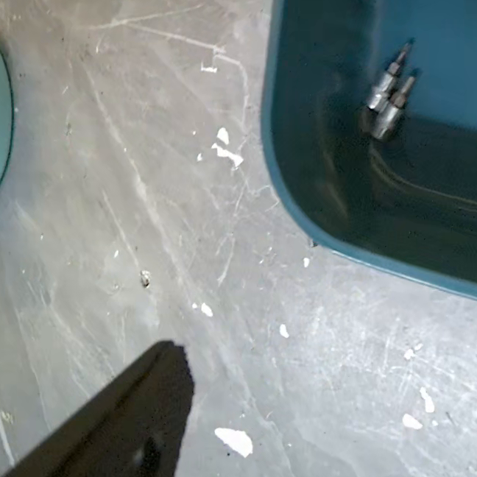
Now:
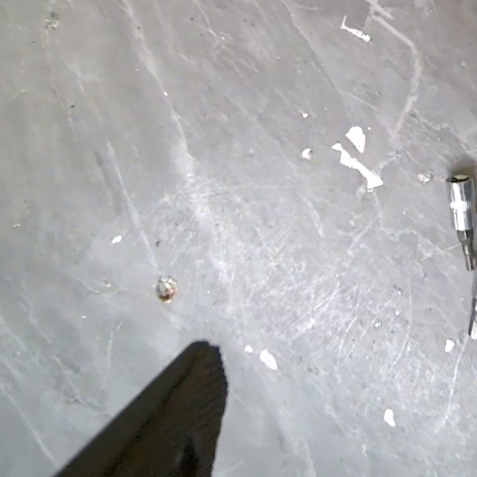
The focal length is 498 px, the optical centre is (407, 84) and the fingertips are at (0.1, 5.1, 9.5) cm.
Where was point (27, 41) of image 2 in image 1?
[60, 146]
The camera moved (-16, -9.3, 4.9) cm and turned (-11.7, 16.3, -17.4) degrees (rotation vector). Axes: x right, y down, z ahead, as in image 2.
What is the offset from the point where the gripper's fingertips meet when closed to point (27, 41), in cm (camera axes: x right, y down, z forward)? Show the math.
Match in image 1: (60, 146)
Lens distortion: small
With the camera's turn undone = (60, 146) rotated by (11.7, -16.3, 17.4) degrees = (-208, -121)
Disparity in x = -208 - 27 = -235 px
Pixels from centre = -208 - 407 = -615 px
Depth = (focal length × move right - pixels from centre × move ahead) / disparity = (498 × (-16) - (-615) × 4.9) / (-235) = (-7968 - (-3013.5)) / (-235) = -4954.5 / (-235) = 21.1 cm
Right of the camera ≈ -16.2 cm
Down from the camera ≈ -1.7 cm
Offset = (right, down, depth) - fingertips = (-16.2, -1.7, 21.1) - (0.1, 5.1, 9.5) = (-16.3, -6.8, 11.6) cm
If I closed now, would that point be between the fingertips? no
